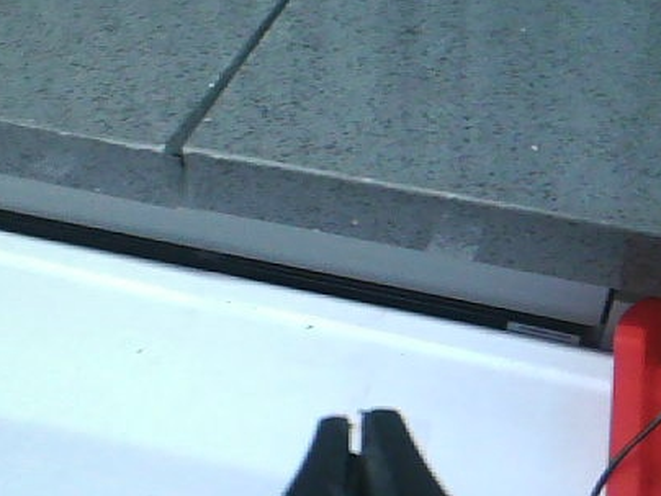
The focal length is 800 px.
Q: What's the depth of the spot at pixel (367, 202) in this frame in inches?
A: 15.4 inches
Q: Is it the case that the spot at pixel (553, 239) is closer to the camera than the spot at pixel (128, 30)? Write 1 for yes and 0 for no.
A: 1
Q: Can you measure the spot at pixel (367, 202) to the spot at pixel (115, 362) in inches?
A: 6.3 inches
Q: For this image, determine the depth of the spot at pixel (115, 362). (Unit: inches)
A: 16.9 inches
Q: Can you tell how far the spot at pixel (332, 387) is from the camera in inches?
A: 16.3 inches
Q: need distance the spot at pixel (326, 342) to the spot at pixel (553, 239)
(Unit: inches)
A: 5.3 inches
